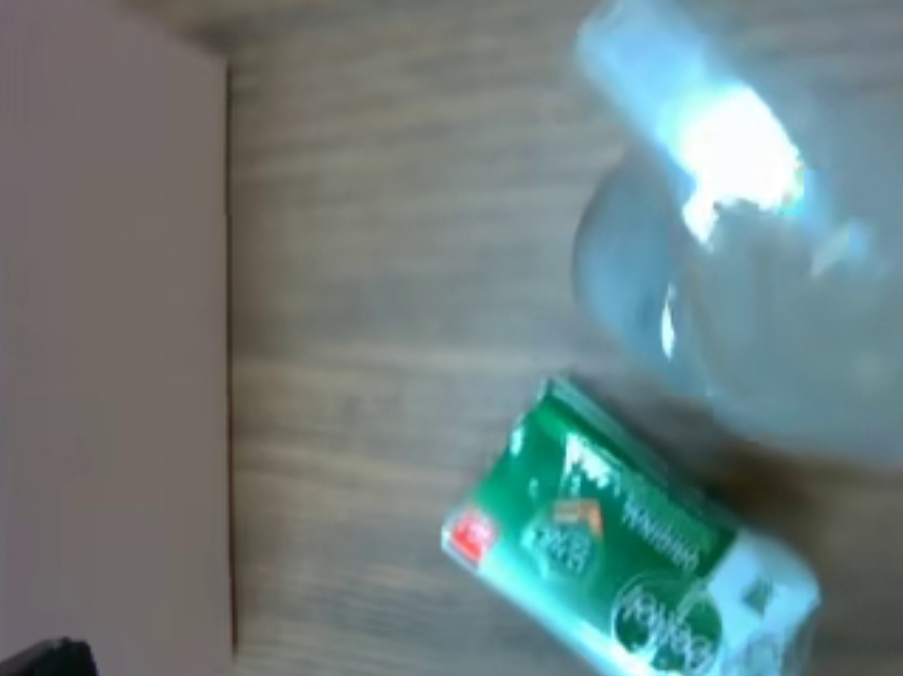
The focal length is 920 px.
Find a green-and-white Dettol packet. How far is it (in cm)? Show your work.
Location: (680, 598)
Endpoints: (589, 657), (708, 502)
Size in the image = √((708 − 589)² + (657 − 502)²) = 195 px
Actual size ≈ 5.0 cm
Depth = focal length × actual size ÷ size in the image = 920 × 5.0 ÷ 195 = 23.6 cm
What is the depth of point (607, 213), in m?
0.259
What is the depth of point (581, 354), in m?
0.263
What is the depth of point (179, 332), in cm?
25.7
